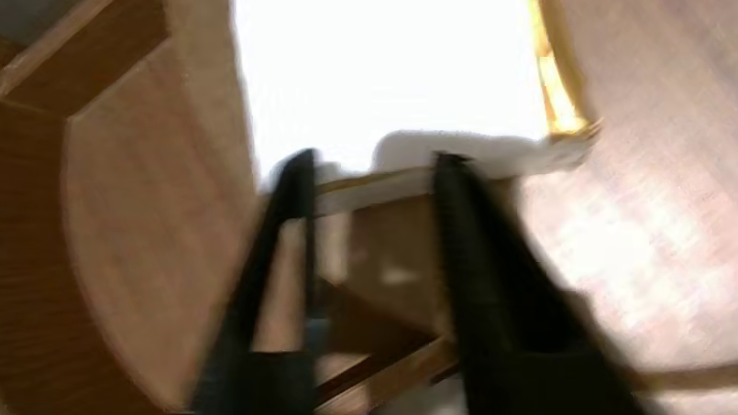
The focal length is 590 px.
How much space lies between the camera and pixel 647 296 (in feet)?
0.719

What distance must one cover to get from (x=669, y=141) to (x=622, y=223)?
0.112 ft

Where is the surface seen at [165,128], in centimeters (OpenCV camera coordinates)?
(-13.6, -5.2, 38.3)

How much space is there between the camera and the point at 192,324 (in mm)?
362

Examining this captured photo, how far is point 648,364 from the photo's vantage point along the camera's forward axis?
0.216 m

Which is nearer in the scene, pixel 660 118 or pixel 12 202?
pixel 660 118

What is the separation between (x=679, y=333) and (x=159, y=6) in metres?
0.315

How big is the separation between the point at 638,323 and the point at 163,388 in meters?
0.275

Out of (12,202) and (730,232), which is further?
(12,202)

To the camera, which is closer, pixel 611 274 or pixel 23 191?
pixel 611 274

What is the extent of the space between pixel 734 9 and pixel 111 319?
1.214ft

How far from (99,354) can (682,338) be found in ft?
1.047

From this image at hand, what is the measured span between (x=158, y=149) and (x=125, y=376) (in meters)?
0.147

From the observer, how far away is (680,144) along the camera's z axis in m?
0.221

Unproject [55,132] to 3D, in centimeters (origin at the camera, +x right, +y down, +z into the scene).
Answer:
(-22.1, -5.3, 39.6)

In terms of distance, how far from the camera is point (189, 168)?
37.5 cm

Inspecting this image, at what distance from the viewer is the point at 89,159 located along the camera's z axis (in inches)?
15.70

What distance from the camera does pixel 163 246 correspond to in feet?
1.233

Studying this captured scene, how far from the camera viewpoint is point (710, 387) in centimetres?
21.1

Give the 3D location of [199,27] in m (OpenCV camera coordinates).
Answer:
(-0.076, -0.080, 0.254)

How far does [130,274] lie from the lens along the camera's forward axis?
0.381m
